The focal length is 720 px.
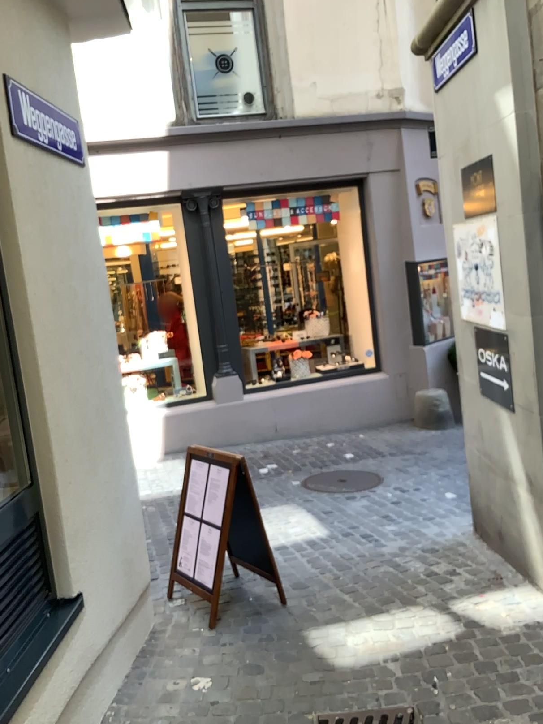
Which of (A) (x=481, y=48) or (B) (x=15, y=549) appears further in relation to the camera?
(A) (x=481, y=48)

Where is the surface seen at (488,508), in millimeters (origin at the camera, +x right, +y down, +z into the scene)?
(1288, 871, 4276)

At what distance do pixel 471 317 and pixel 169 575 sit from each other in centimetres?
219

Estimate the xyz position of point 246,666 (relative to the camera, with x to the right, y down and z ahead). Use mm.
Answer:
(-108, 1320, 3148)

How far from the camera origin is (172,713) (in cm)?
281

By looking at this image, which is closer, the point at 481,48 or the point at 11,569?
the point at 11,569

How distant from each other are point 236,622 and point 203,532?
525mm

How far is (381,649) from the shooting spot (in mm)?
3188

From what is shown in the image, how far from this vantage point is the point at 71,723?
2505 mm

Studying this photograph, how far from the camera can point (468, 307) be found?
4.01 meters

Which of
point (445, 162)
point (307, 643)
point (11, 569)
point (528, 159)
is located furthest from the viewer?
point (445, 162)

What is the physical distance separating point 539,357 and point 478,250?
2.57 ft

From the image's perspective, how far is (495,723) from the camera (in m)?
2.52

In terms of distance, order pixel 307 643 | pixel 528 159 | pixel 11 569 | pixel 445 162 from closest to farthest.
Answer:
pixel 11 569, pixel 528 159, pixel 307 643, pixel 445 162

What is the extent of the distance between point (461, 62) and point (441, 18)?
0.24m

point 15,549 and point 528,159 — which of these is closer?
point 15,549

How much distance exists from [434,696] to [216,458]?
170 centimetres

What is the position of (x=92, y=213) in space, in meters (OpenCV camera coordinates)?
(-0.87, -0.72, 3.48)

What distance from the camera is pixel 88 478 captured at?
298 cm

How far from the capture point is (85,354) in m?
3.15

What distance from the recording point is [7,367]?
260cm

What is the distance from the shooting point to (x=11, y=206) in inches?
98.1

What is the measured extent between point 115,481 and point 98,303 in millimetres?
834
